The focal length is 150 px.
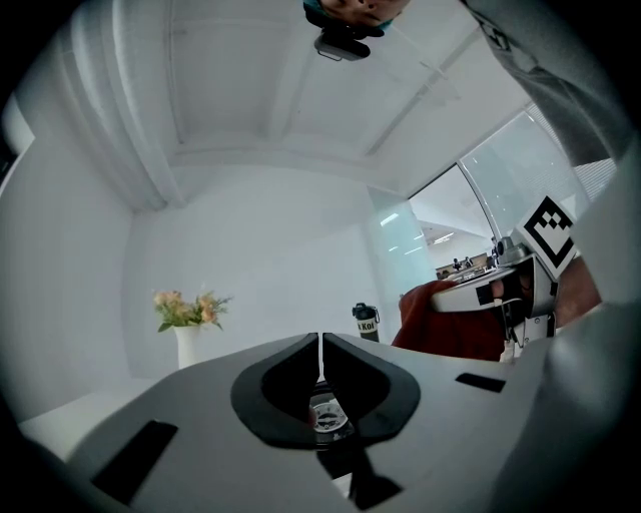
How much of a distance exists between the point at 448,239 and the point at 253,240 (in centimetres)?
387.5

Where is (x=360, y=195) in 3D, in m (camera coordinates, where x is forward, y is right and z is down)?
(1.659, 0.466, -0.728)

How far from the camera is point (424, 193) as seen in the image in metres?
1.959

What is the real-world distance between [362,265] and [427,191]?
1.712 m

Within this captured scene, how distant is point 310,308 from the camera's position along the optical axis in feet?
3.690

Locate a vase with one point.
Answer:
(187,341)

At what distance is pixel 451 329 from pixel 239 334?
44.57 inches

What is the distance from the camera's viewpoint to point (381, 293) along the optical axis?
4.523 feet

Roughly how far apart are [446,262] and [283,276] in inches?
146.06

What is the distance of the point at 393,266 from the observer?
1.524 metres

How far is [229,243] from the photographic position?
1.048m

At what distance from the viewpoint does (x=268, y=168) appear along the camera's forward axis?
1377 mm

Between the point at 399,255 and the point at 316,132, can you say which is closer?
the point at 399,255

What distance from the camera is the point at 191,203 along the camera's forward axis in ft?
3.326

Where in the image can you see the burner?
(325, 413)

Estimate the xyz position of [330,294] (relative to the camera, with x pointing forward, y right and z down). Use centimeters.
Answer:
(120.7, 8.1, 29.2)

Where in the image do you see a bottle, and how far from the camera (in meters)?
[367, 323], 0.551 meters

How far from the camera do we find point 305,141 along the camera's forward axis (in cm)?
179.6

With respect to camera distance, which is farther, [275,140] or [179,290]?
[275,140]

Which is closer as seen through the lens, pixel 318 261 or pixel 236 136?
pixel 318 261
